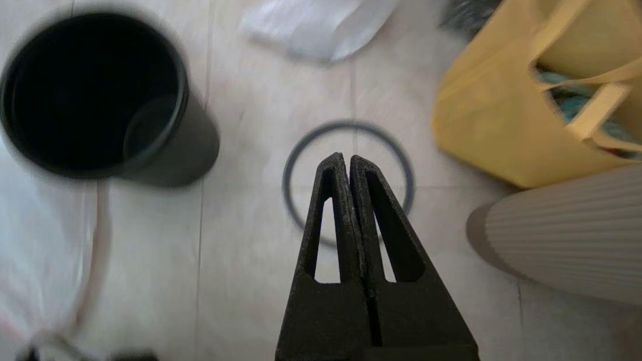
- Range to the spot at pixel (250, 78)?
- 775 mm.
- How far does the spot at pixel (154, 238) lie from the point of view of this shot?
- 721 mm.
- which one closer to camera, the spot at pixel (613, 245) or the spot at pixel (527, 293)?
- The spot at pixel (613, 245).
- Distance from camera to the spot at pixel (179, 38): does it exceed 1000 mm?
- No.
